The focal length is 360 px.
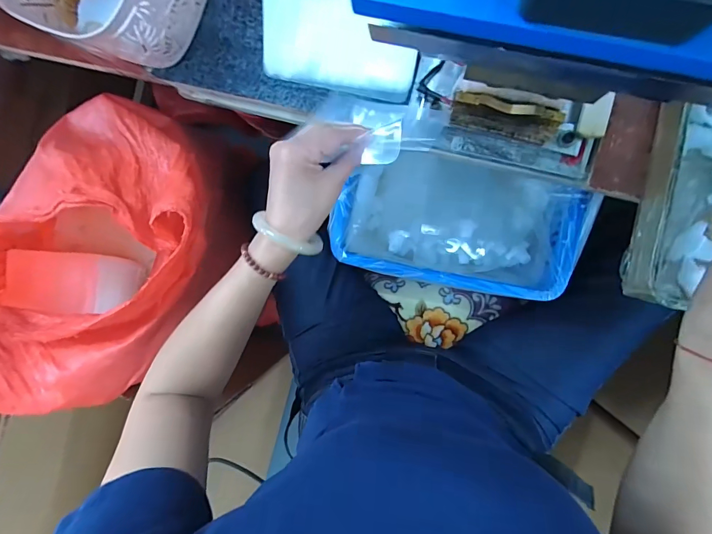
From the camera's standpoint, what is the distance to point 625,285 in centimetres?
37.1

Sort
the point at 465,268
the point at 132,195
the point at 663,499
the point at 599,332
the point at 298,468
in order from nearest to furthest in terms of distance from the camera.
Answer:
the point at 298,468 < the point at 663,499 < the point at 132,195 < the point at 599,332 < the point at 465,268

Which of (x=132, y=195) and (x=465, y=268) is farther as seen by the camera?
(x=465, y=268)

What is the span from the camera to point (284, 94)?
1.379 ft

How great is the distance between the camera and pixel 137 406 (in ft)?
1.107

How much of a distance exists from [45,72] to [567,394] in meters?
1.373

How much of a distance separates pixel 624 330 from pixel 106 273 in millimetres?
740

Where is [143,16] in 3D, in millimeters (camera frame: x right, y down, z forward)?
(-207, -243, 350)

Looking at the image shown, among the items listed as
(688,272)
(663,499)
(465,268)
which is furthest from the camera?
(465,268)

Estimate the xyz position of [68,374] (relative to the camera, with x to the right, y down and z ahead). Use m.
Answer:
(-0.355, 0.132, 0.445)

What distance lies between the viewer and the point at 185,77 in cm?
42.9

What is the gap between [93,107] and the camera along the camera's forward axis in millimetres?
519

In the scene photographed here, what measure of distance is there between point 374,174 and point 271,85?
0.869 feet

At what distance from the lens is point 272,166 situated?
12.53 inches

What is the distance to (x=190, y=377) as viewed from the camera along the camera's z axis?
0.351m

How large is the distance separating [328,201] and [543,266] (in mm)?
403

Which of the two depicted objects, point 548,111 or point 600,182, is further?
point 600,182

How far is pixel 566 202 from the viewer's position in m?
0.527

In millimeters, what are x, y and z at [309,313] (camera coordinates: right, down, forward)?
(-75, 74, 573)

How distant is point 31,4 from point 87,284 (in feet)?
1.105

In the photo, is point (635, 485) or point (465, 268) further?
point (465, 268)

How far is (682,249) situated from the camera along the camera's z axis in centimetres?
34.9

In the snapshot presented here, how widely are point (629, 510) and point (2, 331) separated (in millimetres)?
701
